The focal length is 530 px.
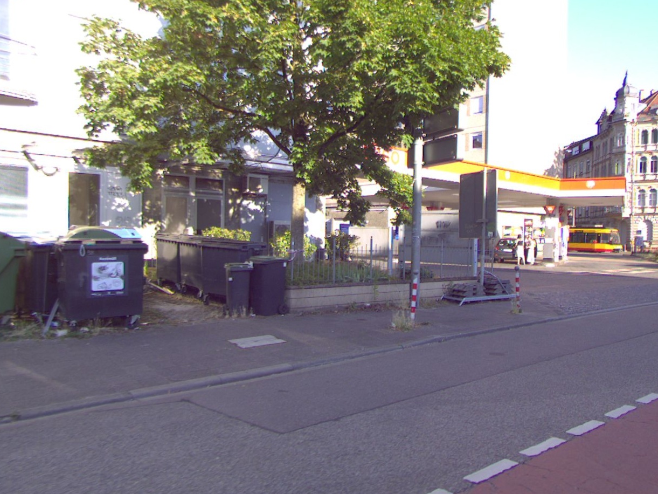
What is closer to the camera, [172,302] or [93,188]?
[172,302]

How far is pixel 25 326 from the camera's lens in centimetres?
797

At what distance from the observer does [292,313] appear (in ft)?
32.9

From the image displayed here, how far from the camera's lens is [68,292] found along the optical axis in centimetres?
770

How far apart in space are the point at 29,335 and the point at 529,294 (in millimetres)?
11475

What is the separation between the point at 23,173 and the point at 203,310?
6475 millimetres

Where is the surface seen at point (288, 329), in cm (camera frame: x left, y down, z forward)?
(65, 128, 865)

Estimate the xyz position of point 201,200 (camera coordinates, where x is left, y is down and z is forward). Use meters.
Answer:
(3.82, -1.34, 16.04)

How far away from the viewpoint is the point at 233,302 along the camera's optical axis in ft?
31.8

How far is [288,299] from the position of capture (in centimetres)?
1024

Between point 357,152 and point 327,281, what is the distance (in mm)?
4888

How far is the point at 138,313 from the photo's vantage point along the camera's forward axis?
328 inches

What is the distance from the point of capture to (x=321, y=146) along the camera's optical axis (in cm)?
1368

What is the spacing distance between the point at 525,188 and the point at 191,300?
19.7 meters

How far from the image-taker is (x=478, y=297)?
12.5 metres

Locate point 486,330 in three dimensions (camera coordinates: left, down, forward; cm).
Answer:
(-273, 139, 928)

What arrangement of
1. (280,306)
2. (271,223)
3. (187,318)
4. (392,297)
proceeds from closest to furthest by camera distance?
(187,318), (280,306), (392,297), (271,223)

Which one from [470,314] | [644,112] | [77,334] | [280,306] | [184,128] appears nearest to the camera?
[77,334]

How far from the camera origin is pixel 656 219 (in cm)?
6952

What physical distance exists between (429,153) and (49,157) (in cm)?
928

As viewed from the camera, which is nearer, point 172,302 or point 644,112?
point 172,302

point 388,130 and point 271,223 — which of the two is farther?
point 271,223

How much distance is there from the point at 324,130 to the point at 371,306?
3.84m
